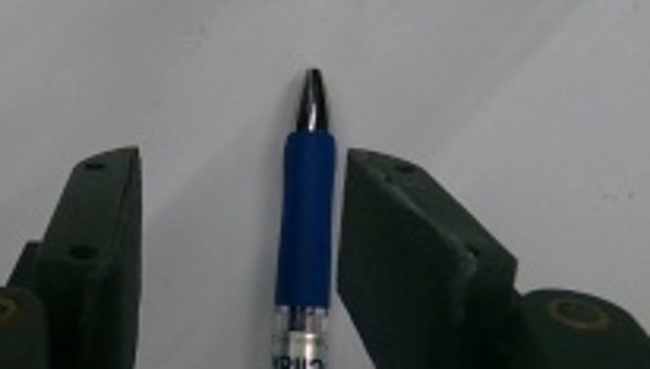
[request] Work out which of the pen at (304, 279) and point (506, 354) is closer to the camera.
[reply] Point (506, 354)
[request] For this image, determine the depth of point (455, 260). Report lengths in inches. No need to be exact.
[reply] 3 in
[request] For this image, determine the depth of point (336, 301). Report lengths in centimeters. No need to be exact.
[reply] 15 cm
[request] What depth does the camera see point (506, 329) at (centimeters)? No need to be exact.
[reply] 8 cm
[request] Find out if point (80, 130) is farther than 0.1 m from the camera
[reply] Yes
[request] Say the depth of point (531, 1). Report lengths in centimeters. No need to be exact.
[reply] 18 cm
